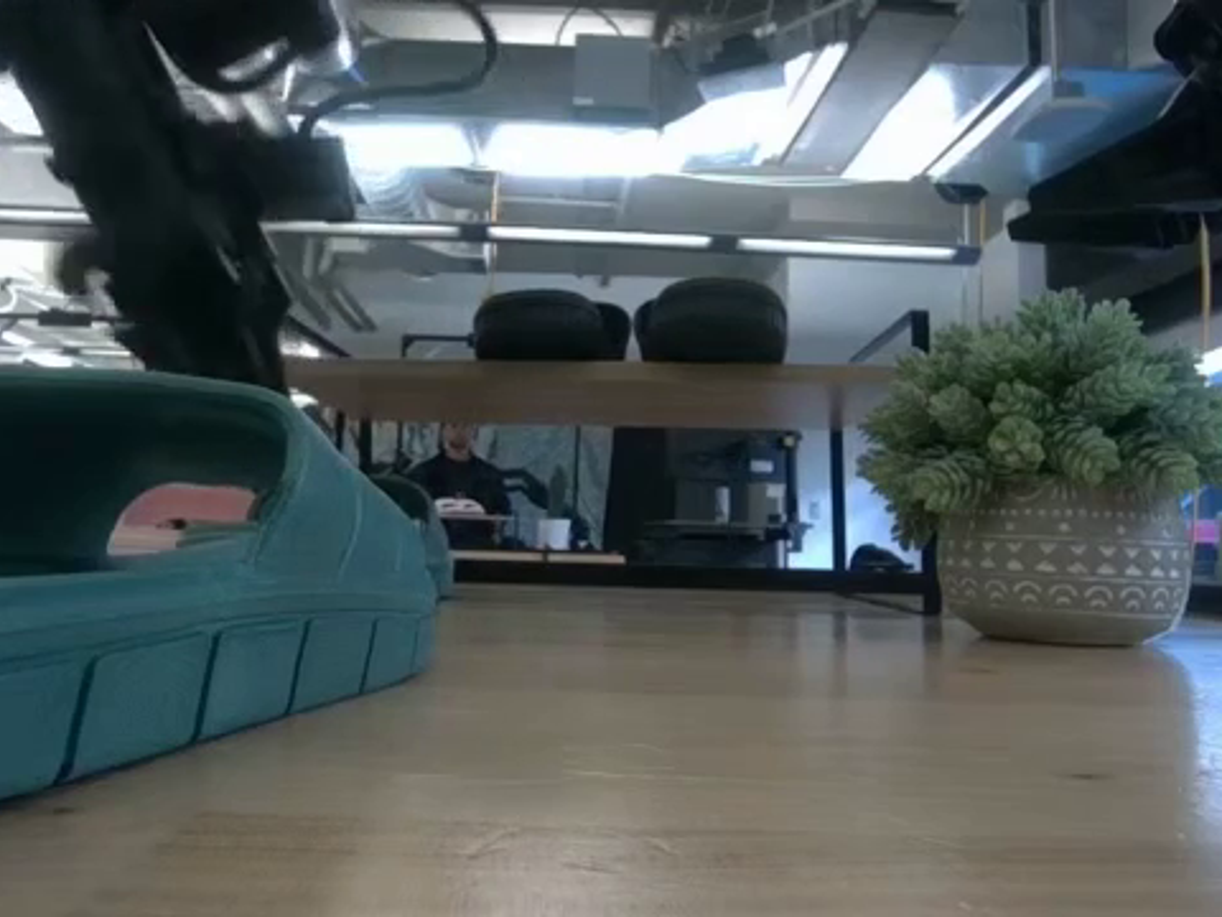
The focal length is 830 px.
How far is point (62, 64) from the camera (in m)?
0.327
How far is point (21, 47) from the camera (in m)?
0.328
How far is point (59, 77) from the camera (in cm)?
32.8
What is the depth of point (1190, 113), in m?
0.362
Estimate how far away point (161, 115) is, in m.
0.339
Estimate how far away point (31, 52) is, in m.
0.327
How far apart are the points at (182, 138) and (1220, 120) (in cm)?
43.2
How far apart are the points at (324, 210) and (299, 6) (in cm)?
8.2
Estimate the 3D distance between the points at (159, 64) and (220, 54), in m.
0.030
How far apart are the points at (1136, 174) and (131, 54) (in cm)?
43.9
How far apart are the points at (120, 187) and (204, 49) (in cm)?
6.6
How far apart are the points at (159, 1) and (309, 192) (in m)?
0.087
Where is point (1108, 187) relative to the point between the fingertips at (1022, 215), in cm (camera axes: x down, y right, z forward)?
0.0, 1.5, -4.5
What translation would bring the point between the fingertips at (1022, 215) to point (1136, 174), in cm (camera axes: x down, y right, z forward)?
-0.4, 2.4, -5.1
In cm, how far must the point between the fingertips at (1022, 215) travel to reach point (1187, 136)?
7.3
